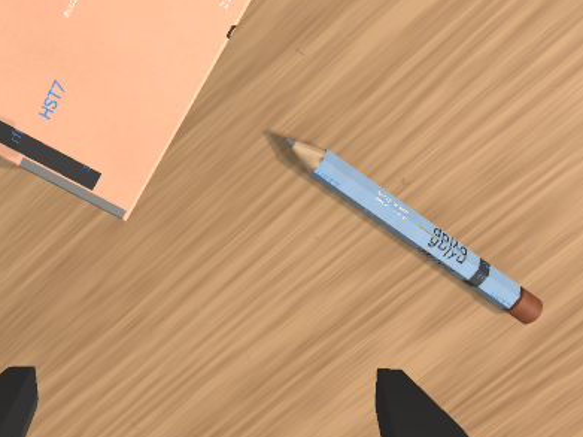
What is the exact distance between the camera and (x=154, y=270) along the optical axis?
0.885 feet

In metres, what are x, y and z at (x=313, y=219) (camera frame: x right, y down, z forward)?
(0.007, 0.000, 0.265)

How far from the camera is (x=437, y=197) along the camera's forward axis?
0.863 feet

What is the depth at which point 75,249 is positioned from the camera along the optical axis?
26.6 cm

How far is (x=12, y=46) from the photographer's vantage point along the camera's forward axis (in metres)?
0.206

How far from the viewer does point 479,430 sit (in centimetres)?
29.7

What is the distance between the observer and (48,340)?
27.8 centimetres

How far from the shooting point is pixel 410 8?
0.240 metres

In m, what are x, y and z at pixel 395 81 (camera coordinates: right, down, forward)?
(0.031, -0.040, 0.249)

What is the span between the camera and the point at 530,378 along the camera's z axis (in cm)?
28.9
